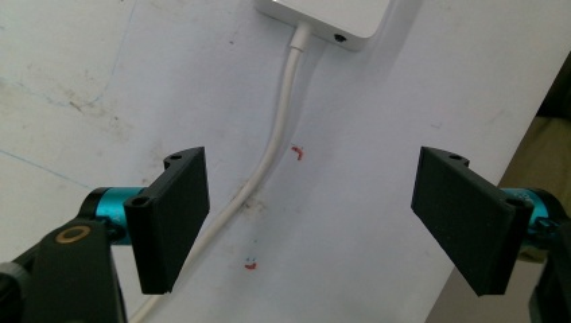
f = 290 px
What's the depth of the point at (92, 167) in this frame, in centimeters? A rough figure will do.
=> around 23 cm
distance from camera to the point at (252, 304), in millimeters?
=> around 232 mm
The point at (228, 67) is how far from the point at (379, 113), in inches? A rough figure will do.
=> around 5 in
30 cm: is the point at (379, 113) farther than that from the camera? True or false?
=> false
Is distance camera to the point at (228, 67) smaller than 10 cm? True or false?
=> false
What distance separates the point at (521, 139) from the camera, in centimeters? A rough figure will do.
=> around 21 cm
